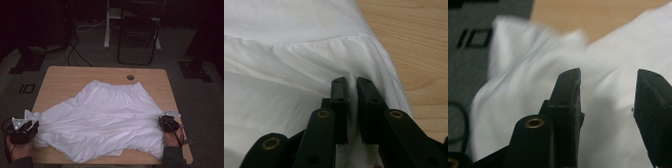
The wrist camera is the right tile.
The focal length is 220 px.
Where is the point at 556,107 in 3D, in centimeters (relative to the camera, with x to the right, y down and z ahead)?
(-0.1, 0.8, 7.6)

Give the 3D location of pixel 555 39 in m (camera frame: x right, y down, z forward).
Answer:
(-0.003, -0.045, 0.229)

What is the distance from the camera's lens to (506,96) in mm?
199

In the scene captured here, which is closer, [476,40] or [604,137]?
[604,137]

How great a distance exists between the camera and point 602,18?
0.239m

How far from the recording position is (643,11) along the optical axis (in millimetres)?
241

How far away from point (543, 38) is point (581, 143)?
0.115 meters

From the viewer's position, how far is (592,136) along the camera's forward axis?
0.560 ft

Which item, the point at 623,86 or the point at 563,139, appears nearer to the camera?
the point at 563,139

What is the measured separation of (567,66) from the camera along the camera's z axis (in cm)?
21.0

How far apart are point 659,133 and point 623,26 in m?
0.178

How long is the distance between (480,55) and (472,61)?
4.2cm

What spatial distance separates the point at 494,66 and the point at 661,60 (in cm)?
16.0

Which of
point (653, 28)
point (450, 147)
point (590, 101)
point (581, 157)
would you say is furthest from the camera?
point (450, 147)

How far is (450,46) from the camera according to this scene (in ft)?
3.668

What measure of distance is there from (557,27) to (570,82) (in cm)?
15.6

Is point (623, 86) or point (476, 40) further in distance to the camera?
point (476, 40)

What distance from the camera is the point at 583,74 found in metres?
0.203

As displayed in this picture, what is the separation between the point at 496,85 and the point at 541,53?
0.167 feet

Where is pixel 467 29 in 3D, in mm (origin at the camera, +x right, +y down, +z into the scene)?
(-455, -275, 1172)

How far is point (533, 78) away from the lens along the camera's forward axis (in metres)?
0.206

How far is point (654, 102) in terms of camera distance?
0.081 metres

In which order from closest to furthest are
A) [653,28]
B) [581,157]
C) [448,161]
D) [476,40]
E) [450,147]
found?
[448,161] < [581,157] < [653,28] < [450,147] < [476,40]
